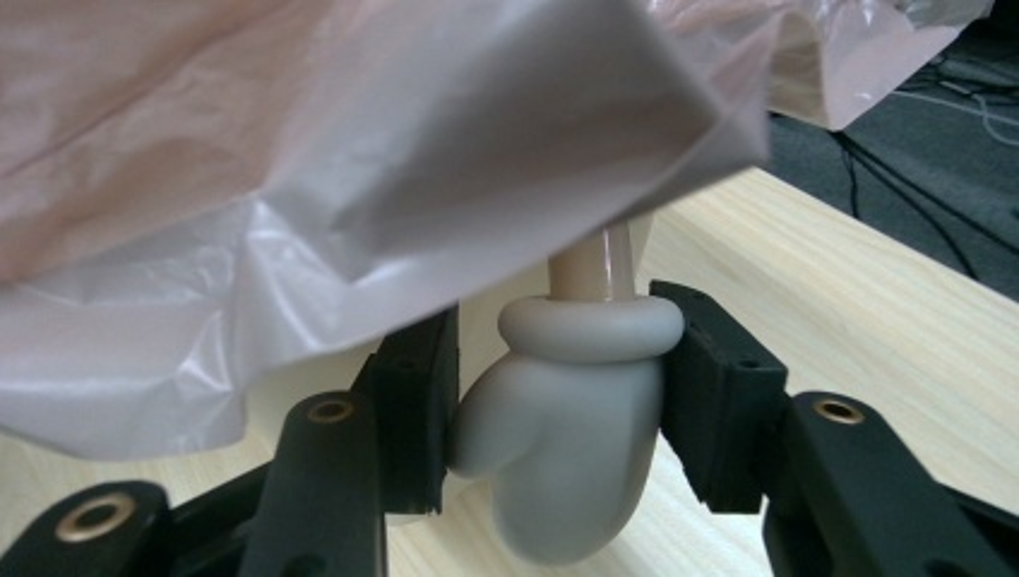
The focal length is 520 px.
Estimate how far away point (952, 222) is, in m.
1.26
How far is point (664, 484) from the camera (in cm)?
26.4
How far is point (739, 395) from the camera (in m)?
0.07
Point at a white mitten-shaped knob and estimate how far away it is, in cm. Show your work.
Pixel: (561, 409)
Edge pixels: (464, 398), (651, 443)
Size in pixels = sqrt((651 - 464)**2 + (443 - 398)**2) = 192 px
Actual size ~ 3.2 cm
Depth = focal length * actual size / size in pixels = 520 * 3.2 / 192 = 8.7 cm
